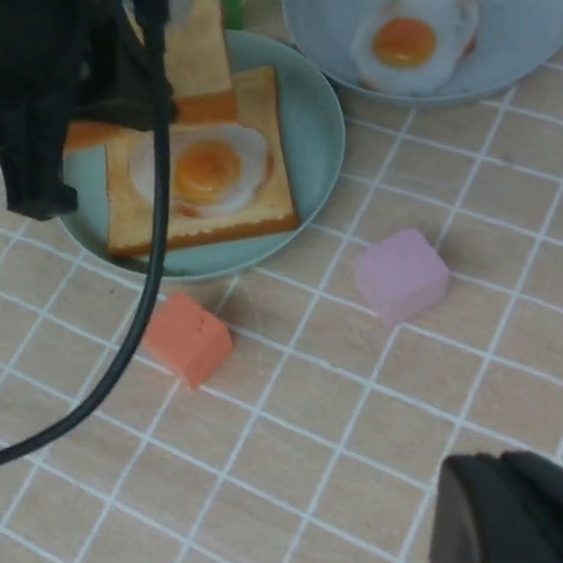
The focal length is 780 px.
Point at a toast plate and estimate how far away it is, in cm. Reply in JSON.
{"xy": [311, 113], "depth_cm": 49.0}
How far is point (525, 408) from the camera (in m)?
0.398
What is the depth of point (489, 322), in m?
0.420
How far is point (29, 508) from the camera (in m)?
0.426
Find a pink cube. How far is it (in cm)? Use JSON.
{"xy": [402, 275], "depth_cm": 40.4}
